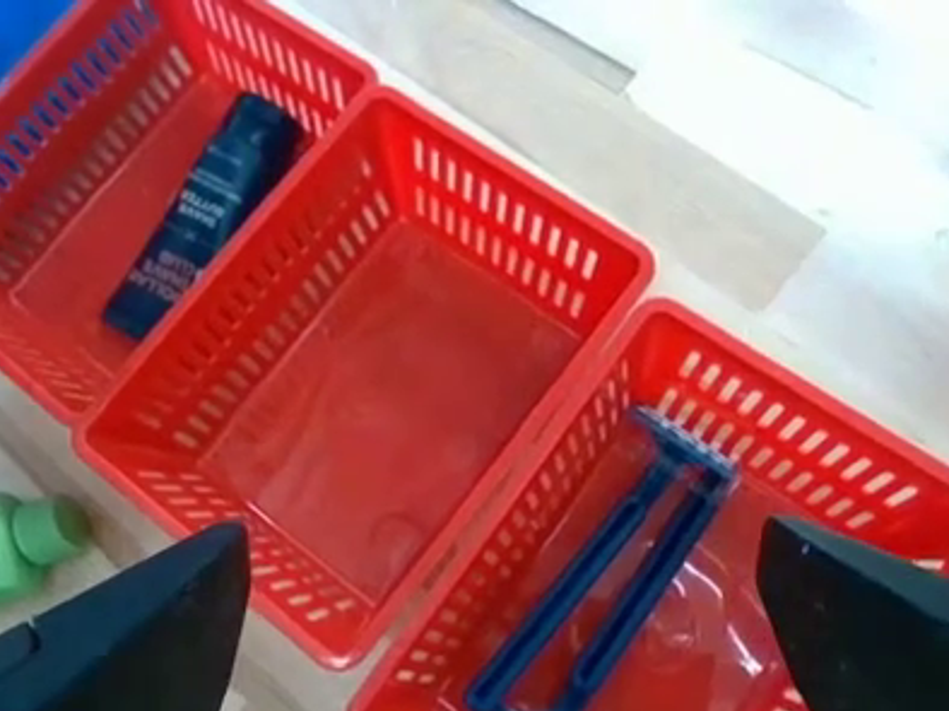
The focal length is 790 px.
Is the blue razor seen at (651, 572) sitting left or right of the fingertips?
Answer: right
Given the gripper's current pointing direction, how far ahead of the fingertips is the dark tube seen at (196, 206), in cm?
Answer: roughly 20.9 cm
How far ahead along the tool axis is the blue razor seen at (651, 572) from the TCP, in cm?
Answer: roughly 12.7 cm
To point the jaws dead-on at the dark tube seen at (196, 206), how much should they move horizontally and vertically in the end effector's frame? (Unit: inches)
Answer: 4.2 in left, 1.3 in up
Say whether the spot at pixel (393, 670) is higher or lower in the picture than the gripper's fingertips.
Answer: lower
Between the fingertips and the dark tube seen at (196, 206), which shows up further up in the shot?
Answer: the dark tube seen at (196, 206)
